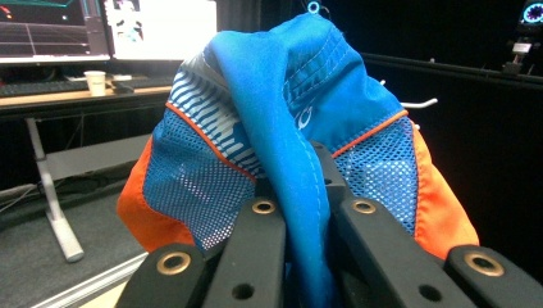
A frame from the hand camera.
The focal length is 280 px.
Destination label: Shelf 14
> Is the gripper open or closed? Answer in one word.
Closed
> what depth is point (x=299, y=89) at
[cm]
10.8 cm
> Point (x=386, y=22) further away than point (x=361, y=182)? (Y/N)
Y
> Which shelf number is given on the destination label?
The destination label gives shelf number 14.
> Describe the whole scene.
A brightly coloured fabric item with mesh panels is in front of the camera, with dark gripper fingers reaching in from the bottom edge. Behind it on the left is a desk with screens and a cup, and the background on the right is mostly dark.
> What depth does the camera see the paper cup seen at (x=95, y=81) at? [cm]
110.2 cm
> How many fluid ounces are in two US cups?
There are 16 US fluid ounces in two US cups.
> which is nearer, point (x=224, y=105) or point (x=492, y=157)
point (x=224, y=105)
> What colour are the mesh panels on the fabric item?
Blue
